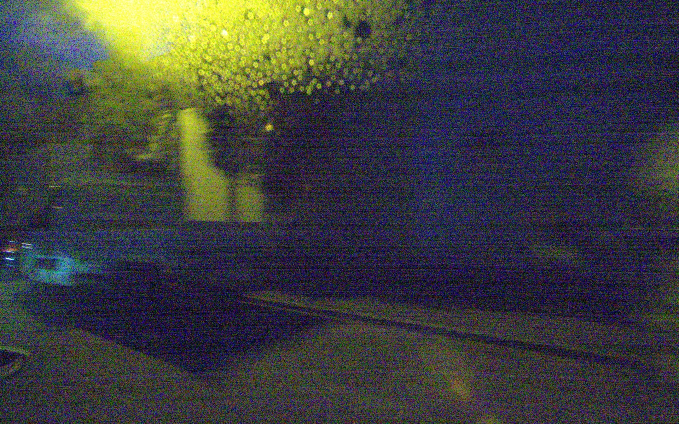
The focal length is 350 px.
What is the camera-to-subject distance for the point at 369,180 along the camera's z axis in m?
9.95

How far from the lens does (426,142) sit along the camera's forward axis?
9.02 metres

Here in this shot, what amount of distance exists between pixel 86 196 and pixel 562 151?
933 cm

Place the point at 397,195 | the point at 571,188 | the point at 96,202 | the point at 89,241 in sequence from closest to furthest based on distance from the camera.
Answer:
the point at 89,241 → the point at 96,202 → the point at 571,188 → the point at 397,195

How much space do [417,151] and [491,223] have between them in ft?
8.40

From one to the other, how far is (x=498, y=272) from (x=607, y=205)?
2467 millimetres

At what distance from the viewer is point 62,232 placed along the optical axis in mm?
6433

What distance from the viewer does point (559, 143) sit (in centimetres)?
743

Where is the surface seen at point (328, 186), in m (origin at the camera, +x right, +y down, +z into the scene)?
(-0.35, -0.96, 10.71)

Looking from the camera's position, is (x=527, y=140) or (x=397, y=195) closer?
(x=527, y=140)

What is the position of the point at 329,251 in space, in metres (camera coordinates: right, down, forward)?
(-0.34, 0.97, 10.71)

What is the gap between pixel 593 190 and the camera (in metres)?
7.18

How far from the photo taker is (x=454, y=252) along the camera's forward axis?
28.5 feet

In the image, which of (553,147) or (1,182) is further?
(1,182)

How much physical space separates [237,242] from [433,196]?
18.2ft

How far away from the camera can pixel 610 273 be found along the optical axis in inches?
276

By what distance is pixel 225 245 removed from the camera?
4958mm

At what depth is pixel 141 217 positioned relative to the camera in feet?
22.5

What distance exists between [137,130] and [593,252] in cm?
1444

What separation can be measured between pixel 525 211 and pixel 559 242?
313cm

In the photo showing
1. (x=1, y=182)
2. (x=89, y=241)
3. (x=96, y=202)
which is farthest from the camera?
(x=1, y=182)

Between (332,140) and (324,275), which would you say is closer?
(324,275)

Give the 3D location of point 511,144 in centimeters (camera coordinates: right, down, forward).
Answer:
(392, -163, 795)
